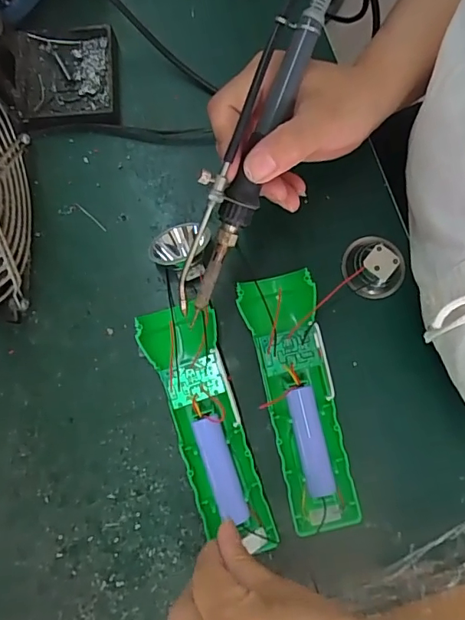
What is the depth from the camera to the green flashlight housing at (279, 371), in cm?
31.6
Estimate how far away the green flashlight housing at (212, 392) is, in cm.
30.7
